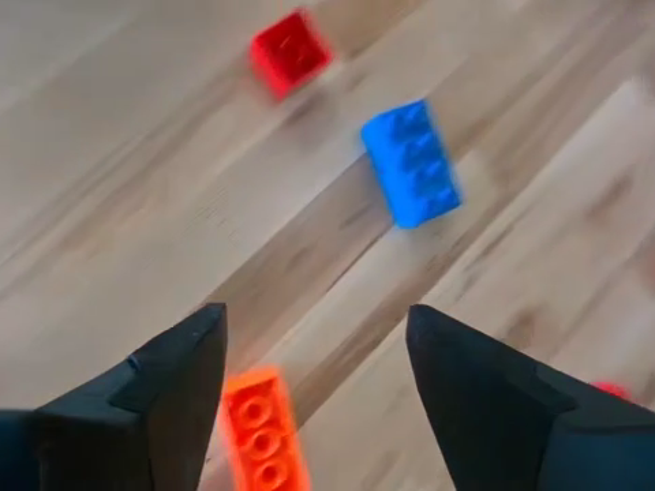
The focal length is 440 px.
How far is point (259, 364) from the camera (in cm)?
23.3
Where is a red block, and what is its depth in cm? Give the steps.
Pixel: (289, 53)
Endpoints: (258, 73), (317, 36)
Span in the image = √((317 − 258)² + (73 − 36)²) = 70 px
True span ≈ 3.6 cm
Distance = focal length × true span / span in the image = 440 × 3.6 / 70 = 22.6 cm
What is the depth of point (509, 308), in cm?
27.3
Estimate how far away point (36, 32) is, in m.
0.216
